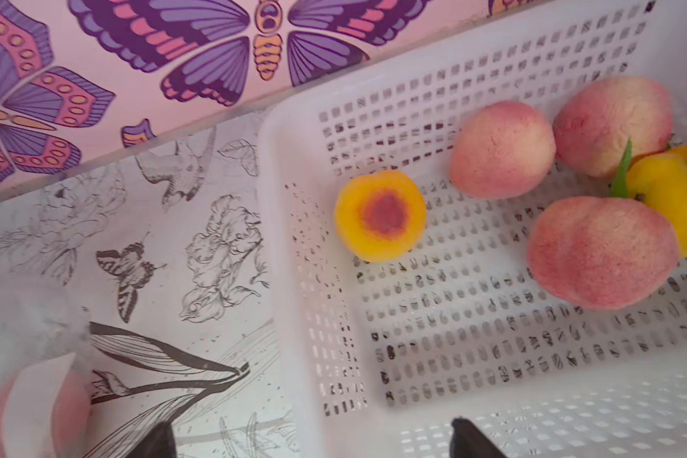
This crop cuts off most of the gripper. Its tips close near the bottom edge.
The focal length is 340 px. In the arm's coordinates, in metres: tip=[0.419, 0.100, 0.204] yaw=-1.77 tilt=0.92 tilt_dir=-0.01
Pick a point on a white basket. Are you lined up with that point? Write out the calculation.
White basket: pixel (663, 429)
Going straight down, the gripper lands at: (370, 427)
Offset right in the picture ≈ 0.139 m
Offset up in the picture ≈ 0.003 m
Picture right, in the arm's axes = (cos(yaw), sin(yaw)) = (cos(-1.77), sin(-1.77)) = (-0.198, -0.980)
Picture up, in the arm's axes = (-sin(yaw), cos(yaw)) = (0.980, -0.198)
Move = offset right × picture right + offset up × picture up = 0.139 × (-0.198, -0.980) + 0.003 × (0.980, -0.198) = (-0.025, -0.137) m
Target = tip + move = (0.419, 0.100) + (-0.025, -0.137) = (0.394, -0.037) m
Distance to move = √((-0.025)² + (-0.137)²) = 0.139 m
Lined up (within 0.02 m)? 0.139 ≥ 0.02, so no
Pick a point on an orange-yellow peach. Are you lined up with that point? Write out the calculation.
Orange-yellow peach: pixel (381, 207)
Going straight down, the gripper lands at: (370, 427)
Offset right in the picture ≈ 0.022 m
Offset up in the picture ≈ 0.140 m
Picture right, in the arm's axes = (cos(yaw), sin(yaw)) = (cos(-1.77), sin(-1.77)) = (-0.198, -0.980)
Picture up, in the arm's axes = (-sin(yaw), cos(yaw)) = (0.980, -0.198)
Move = offset right × picture right + offset up × picture up = 0.022 × (-0.198, -0.980) + 0.140 × (0.980, -0.198) = (0.133, -0.049) m
Target = tip + move = (0.419, 0.100) + (0.133, -0.049) = (0.552, 0.051) m
Distance to move = √(0.133² + (-0.049)²) = 0.142 m
Lined up (within 0.02 m)? 0.142 ≥ 0.02, so no
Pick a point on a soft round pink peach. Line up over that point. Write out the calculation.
Soft round pink peach: pixel (502, 159)
Going straight down, the gripper lands at: (370, 427)
Offset right in the picture ≈ 0.111 m
Offset up in the picture ≈ 0.167 m
Picture right, in the arm's axes = (cos(yaw), sin(yaw)) = (cos(-1.77), sin(-1.77)) = (-0.198, -0.980)
Picture up, in the arm's axes = (-sin(yaw), cos(yaw)) = (0.980, -0.198)
Move = offset right × picture right + offset up × picture up = 0.111 × (-0.198, -0.980) + 0.167 × (0.980, -0.198) = (0.142, -0.142) m
Target = tip + move = (0.419, 0.100) + (0.142, -0.142) = (0.561, -0.042) m
Distance to move = √(0.142² + (-0.142)²) = 0.201 m
Already lined up (within 0.02 m)? 0.201 ≥ 0.02, so no
